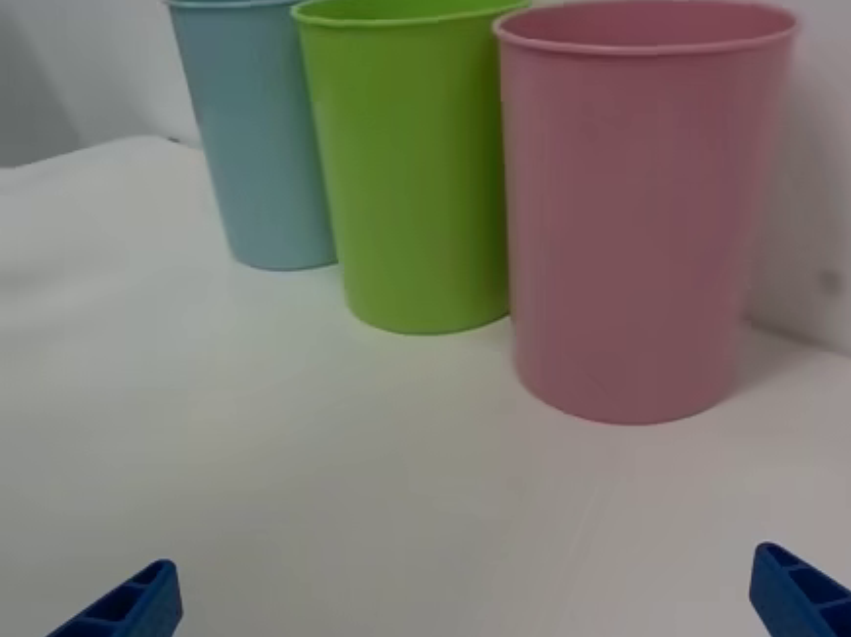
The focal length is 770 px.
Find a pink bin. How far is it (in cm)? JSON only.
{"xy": [636, 170], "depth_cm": 38.9}
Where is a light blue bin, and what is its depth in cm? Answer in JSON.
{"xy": [243, 67], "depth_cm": 58.6}
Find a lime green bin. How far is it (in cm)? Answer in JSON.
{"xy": [405, 110], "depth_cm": 48.7}
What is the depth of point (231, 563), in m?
0.394
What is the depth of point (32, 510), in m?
0.435
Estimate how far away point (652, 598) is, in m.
0.364
